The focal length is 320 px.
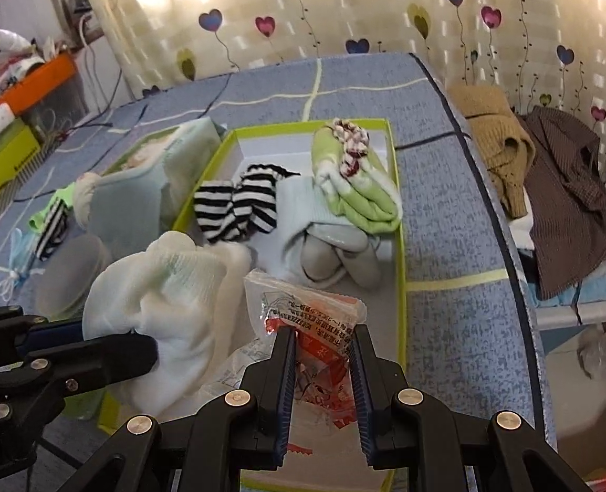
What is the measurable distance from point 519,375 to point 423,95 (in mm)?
323

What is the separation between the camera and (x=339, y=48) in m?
0.56

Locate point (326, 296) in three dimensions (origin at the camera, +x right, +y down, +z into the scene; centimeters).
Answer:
(1.0, 2.0, 12.9)

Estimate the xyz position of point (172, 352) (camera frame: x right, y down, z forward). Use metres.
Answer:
(-0.052, 0.041, 0.115)

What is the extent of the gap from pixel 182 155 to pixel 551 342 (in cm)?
80.3

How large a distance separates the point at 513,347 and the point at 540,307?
467mm

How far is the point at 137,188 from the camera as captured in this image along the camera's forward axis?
0.21 meters

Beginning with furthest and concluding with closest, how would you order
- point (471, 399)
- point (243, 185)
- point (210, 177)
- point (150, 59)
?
1. point (150, 59)
2. point (210, 177)
3. point (243, 185)
4. point (471, 399)

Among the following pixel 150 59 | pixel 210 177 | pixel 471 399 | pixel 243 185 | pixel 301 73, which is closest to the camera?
pixel 471 399

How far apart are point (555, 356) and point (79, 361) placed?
1.05 metres

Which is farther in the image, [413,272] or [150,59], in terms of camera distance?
[150,59]

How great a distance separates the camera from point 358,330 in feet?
0.37

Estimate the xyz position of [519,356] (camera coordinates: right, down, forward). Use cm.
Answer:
(11.7, 6.0, 13.9)

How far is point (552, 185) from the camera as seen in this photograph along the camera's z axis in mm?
476

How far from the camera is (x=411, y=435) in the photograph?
0.07m

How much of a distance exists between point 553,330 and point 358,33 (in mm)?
697

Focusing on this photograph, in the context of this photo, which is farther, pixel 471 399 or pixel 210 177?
pixel 210 177

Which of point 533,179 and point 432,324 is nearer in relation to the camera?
point 432,324

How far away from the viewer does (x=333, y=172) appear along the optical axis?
0.17 meters

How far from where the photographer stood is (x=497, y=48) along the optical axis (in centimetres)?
49.6

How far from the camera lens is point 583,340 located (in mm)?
675

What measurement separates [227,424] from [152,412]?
71 millimetres

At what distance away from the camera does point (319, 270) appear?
0.19 metres
